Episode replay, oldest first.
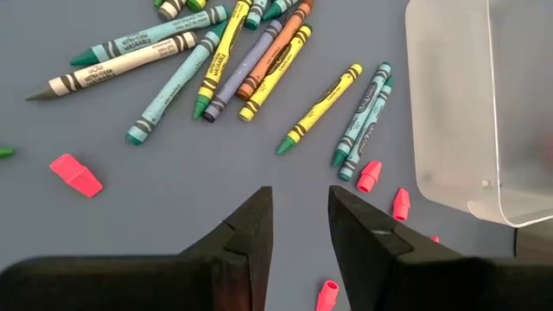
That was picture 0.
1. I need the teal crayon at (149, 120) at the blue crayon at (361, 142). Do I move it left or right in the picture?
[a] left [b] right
[b]
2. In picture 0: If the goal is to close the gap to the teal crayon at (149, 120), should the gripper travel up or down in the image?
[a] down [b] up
[b]
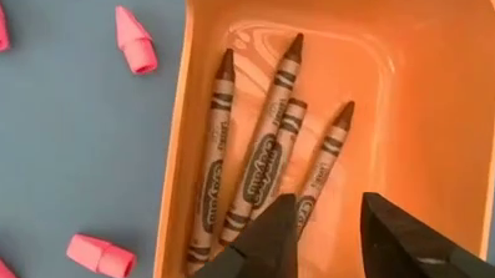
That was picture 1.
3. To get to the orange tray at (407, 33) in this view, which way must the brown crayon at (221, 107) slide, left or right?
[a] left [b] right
[b]
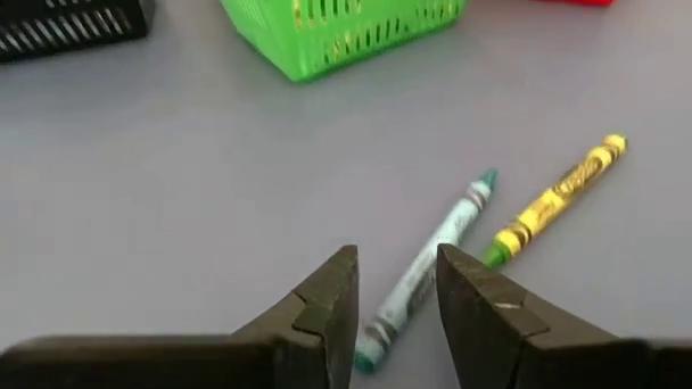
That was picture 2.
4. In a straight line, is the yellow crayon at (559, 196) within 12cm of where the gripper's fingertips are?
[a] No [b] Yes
[b]
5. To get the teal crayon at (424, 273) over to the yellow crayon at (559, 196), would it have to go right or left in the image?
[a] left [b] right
[b]
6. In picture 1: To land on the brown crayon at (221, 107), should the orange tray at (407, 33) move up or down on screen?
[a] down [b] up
[a]
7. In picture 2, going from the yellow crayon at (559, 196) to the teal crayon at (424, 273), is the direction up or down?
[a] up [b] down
[b]
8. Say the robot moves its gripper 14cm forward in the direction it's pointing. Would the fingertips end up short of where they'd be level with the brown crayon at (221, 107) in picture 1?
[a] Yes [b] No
[b]
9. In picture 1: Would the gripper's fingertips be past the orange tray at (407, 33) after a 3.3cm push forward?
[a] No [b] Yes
[a]
